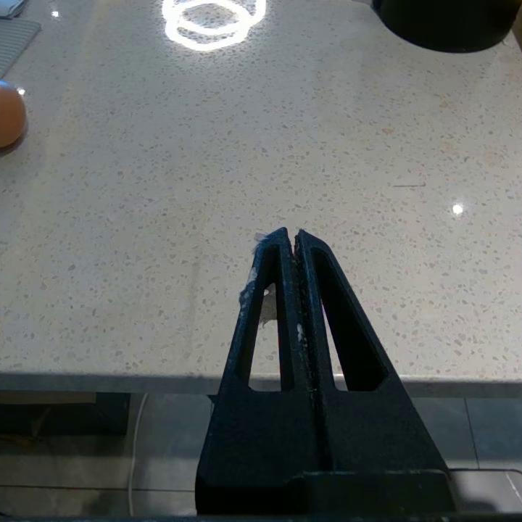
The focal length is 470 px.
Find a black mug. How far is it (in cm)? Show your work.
Location: (452, 26)
Edges: (386, 26), (511, 26)
Size in pixels = 511 − 386 = 125 px
Real size ≈ 11.5 cm
Depth = focal length × real size / size in pixels = 470 × 11.5 / 125 = 43.2 cm
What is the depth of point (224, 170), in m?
0.37
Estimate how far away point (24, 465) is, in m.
1.06
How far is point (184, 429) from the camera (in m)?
1.10
